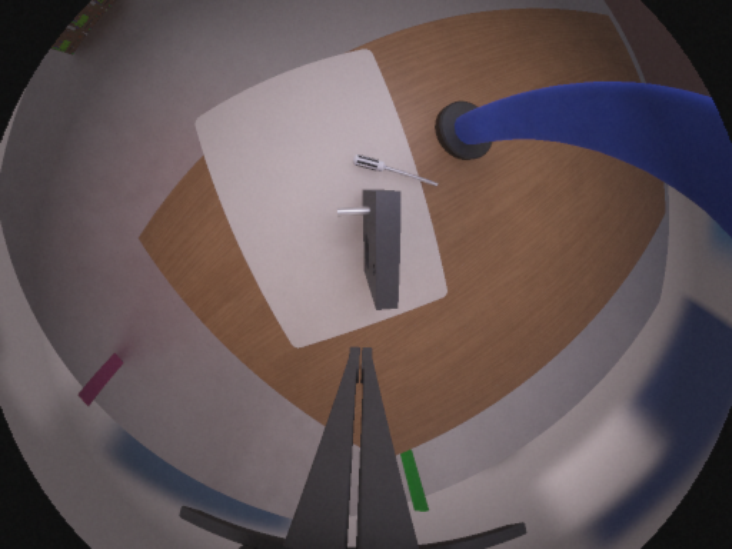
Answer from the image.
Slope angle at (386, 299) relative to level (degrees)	0
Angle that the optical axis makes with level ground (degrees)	68
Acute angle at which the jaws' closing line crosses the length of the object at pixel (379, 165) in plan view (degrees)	12
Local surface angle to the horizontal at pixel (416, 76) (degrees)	0
